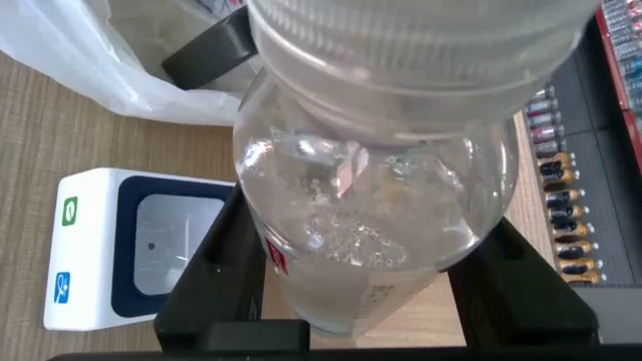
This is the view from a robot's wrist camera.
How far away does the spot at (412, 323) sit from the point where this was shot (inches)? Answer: 12.5 in
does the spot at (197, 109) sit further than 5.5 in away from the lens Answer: yes
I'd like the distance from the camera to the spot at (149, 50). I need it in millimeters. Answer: 300 mm
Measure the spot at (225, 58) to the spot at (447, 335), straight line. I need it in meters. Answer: 0.316 m
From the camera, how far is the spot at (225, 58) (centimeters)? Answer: 26.9 cm
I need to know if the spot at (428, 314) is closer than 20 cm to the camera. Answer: no
